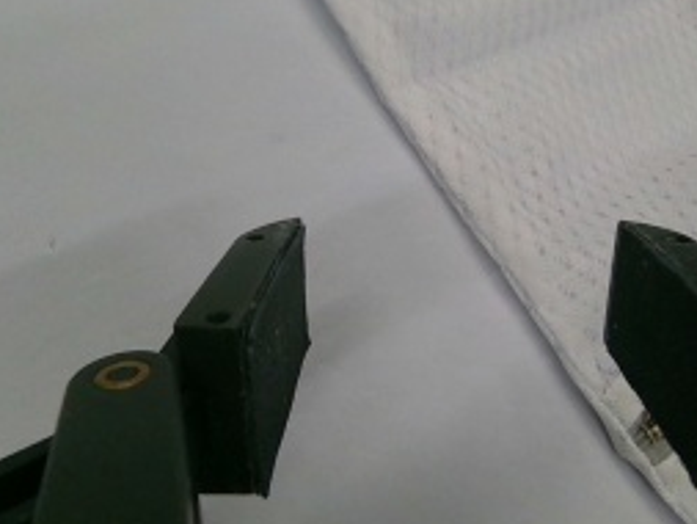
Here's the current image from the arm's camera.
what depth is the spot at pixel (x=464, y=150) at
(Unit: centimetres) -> 16.4
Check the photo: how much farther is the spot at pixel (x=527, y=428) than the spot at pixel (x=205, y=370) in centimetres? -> 7.1
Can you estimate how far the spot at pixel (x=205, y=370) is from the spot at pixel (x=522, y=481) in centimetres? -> 9.7
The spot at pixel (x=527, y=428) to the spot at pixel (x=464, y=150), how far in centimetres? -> 7.6
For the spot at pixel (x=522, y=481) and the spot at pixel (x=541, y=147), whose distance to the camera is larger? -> spot at pixel (x=541, y=147)
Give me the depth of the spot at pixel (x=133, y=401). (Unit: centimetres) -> 6.5
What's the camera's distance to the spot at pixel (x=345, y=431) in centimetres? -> 13.5
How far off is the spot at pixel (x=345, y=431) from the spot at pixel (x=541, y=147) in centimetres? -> 9.9
